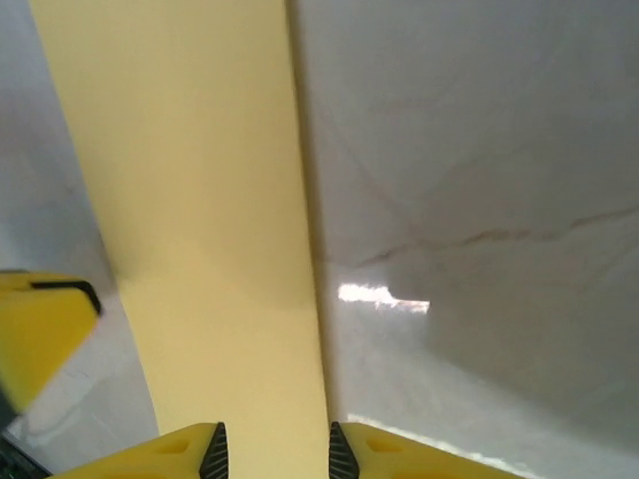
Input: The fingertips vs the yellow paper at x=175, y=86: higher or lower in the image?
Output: lower
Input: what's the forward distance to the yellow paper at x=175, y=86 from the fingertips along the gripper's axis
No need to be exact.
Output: approx. 2 in
